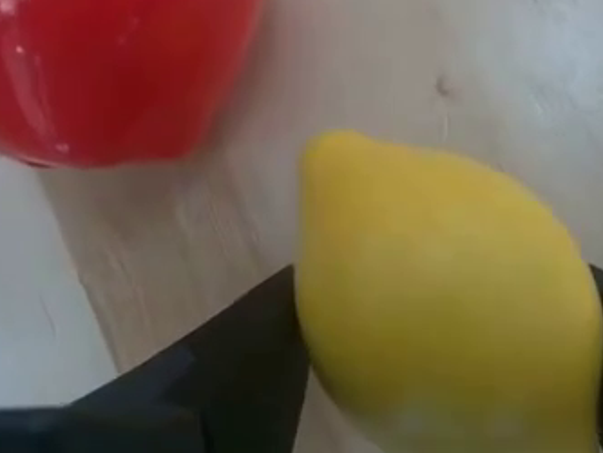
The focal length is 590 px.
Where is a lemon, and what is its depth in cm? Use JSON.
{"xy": [453, 316], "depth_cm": 7.0}
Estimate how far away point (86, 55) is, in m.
0.077
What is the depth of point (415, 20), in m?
0.116
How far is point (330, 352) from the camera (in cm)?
7.8
